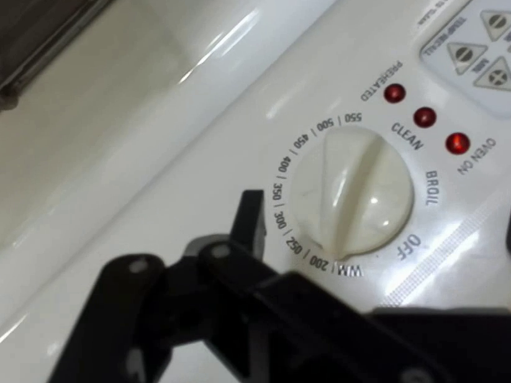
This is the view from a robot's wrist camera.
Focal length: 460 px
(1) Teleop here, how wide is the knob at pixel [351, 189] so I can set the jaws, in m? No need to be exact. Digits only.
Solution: 0.05
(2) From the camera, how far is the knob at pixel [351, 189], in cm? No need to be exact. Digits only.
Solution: 18
